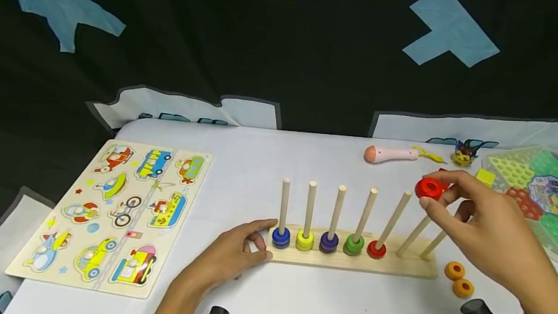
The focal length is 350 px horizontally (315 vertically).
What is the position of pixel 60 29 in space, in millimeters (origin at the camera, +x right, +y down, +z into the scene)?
(-308, -202, 503)

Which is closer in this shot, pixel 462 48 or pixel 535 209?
pixel 462 48

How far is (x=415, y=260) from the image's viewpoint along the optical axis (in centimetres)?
56.9

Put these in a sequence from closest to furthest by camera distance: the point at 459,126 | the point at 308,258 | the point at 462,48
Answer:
the point at 462,48, the point at 308,258, the point at 459,126

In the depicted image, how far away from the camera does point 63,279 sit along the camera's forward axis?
563 mm

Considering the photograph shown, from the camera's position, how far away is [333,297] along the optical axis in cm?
54.1

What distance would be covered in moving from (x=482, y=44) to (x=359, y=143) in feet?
1.063

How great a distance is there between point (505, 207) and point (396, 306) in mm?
284

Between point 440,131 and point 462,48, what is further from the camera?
point 440,131

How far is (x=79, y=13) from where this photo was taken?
521 millimetres

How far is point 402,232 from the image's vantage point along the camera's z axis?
1.977 ft

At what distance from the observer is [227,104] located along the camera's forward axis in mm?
733

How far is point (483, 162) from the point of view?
2.276ft

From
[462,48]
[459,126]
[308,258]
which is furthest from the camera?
[459,126]

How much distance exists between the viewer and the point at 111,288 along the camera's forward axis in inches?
21.85

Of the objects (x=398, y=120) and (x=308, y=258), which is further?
(x=398, y=120)

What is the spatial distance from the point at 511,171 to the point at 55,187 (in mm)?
849

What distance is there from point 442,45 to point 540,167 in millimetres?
396

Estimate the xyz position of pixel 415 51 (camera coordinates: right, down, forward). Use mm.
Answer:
(215, -185, 521)

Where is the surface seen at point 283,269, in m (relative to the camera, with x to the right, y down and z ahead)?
(0.008, 0.191, 0.560)

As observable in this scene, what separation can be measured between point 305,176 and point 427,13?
0.392 m

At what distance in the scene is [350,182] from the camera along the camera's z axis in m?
0.705

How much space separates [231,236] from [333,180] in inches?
10.07
